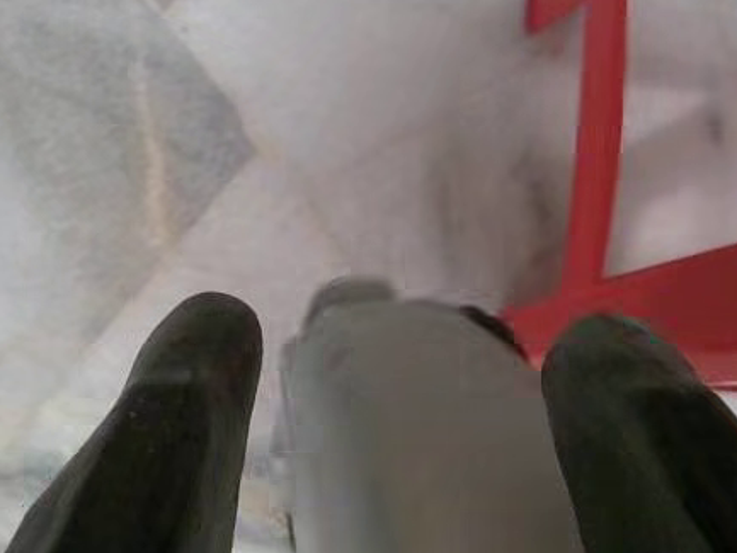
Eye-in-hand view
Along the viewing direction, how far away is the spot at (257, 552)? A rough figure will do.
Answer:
around 21 in
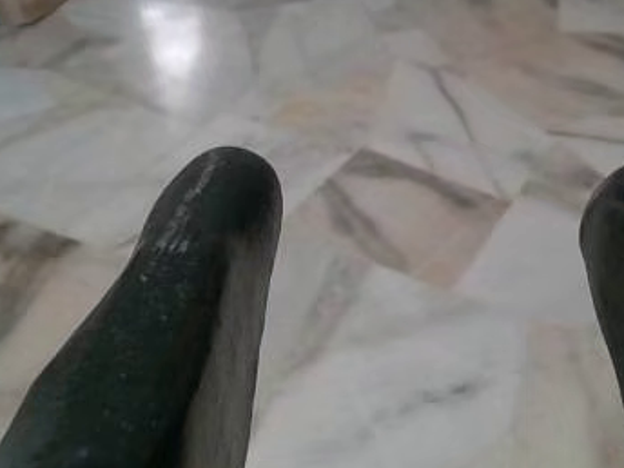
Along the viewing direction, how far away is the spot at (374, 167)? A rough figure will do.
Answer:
around 54 in
